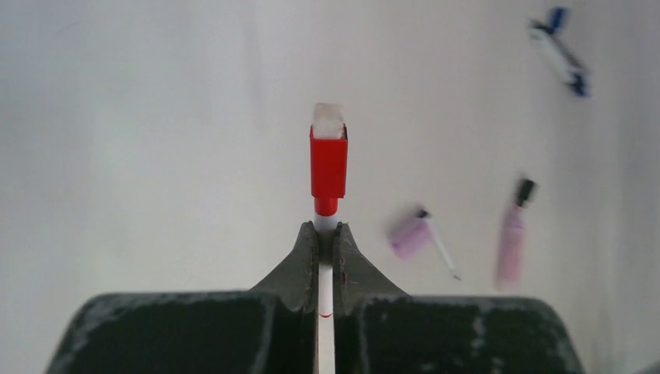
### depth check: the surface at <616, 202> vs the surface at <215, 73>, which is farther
It would be the surface at <616, 202>.

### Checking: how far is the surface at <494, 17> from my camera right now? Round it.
I'd say 37 cm.

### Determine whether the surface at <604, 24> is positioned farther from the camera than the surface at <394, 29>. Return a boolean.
true

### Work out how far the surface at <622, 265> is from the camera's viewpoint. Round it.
Looks like 51 cm.

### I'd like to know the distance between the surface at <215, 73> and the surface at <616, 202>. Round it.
Estimated: 58 cm.

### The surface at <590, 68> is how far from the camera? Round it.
Roughly 46 cm from the viewpoint.

